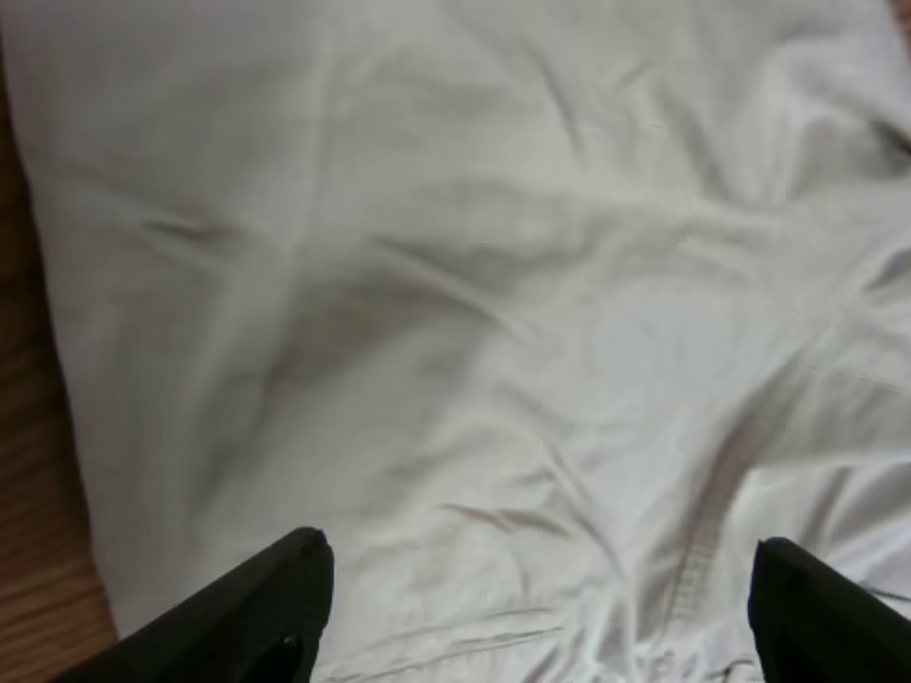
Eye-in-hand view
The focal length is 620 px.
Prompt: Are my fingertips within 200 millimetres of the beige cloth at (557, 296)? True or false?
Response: True

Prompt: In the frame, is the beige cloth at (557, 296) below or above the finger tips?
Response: Above

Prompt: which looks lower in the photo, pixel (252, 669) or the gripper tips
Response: Pixel (252, 669)

